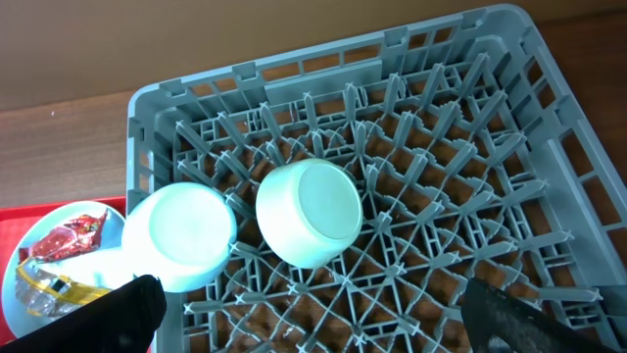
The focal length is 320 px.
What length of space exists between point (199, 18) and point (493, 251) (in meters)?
0.445

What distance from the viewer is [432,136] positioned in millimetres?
420

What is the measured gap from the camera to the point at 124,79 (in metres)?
0.500

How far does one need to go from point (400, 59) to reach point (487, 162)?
0.565ft

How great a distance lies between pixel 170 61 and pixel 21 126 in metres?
0.292

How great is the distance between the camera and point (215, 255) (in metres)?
0.321

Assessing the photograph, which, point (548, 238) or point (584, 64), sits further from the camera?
point (584, 64)

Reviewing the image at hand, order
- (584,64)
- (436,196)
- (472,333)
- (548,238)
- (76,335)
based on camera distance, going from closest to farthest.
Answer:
(76,335), (472,333), (548,238), (436,196), (584,64)

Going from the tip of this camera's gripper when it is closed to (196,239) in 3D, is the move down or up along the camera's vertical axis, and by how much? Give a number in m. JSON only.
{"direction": "down", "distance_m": 0.029}

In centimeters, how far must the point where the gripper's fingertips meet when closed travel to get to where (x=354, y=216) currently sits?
24.2

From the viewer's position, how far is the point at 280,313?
37.0 centimetres

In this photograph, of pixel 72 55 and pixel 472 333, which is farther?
pixel 72 55

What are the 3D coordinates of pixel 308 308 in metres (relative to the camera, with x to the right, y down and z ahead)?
(-0.003, 0.156, 0.372)

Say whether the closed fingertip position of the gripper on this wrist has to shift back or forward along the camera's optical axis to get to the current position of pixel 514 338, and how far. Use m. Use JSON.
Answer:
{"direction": "back", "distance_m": 0.024}

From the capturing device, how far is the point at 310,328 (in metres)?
0.364

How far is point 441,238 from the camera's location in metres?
0.380

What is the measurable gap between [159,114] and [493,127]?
450 millimetres

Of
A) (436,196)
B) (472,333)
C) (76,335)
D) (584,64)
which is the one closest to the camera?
(76,335)

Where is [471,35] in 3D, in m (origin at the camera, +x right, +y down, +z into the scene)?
(0.197, -0.171, 0.385)

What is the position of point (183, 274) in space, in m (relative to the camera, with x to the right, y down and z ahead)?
(-0.121, 0.094, 0.303)

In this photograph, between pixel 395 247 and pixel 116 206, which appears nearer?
pixel 395 247

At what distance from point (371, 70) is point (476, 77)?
0.132 metres

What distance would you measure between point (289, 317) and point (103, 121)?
0.423 metres

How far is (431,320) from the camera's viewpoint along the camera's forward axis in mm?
355

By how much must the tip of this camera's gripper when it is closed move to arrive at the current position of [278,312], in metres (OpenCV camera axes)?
(-0.037, 0.125, 0.276)

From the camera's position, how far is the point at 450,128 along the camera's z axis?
1.403ft

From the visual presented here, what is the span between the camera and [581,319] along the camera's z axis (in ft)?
1.113
